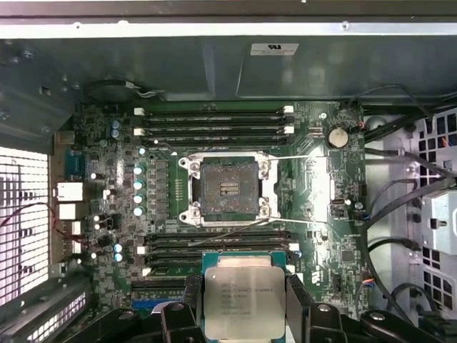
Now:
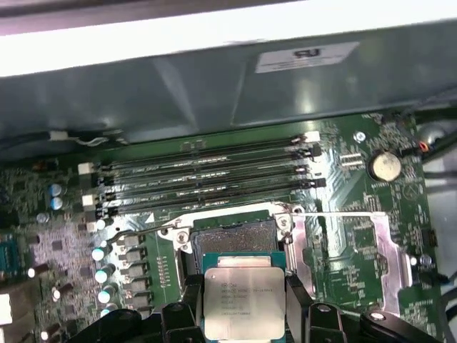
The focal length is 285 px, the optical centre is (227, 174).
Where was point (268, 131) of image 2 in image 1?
[261, 104]
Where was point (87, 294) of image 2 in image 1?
[125, 198]
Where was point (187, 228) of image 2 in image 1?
[198, 161]
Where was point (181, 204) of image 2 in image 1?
[196, 145]
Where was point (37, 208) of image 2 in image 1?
[100, 136]
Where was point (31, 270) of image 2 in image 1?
[92, 174]
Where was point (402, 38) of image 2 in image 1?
[320, 45]
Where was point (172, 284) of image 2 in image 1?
[183, 198]
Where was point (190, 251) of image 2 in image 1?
[198, 177]
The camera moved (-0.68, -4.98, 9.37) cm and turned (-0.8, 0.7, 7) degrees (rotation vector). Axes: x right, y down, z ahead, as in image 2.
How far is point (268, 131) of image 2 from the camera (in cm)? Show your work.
Same point in image 1: (261, 104)
Lens distortion: small
With the camera's turn undone = (261, 104) rotated by (0.8, -0.7, -7) degrees = (249, 96)
Shift in y = 96 - 131 = -35 px
Pixels from centre = 96 - 174 = -78 px
Depth = (focal length * move down - pixels from centre * move ahead) / shift = (285 * (-4.98) - (-78) * 9.37) / (-35) = (-1419.3 - (-730.86)) / (-35) = -688.44 / (-35) = 19.7 cm
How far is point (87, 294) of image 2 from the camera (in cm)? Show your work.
Same point in image 1: (125, 198)
Lens distortion: small
With the camera's turn undone = (125, 198) rotated by (0.8, -0.7, -7) degrees = (125, 207)
Shift in y = 207 - 294 = -87 px
Pixels from centre = 207 - 174 = 33 px
Depth = (focal length * move down - pixels from centre * move ahead) / shift = (285 * (-4.98) - 33 * 9.37) / (-87) = (-1419.3 - 309.21) / (-87) = -1728.51 / (-87) = 19.9 cm
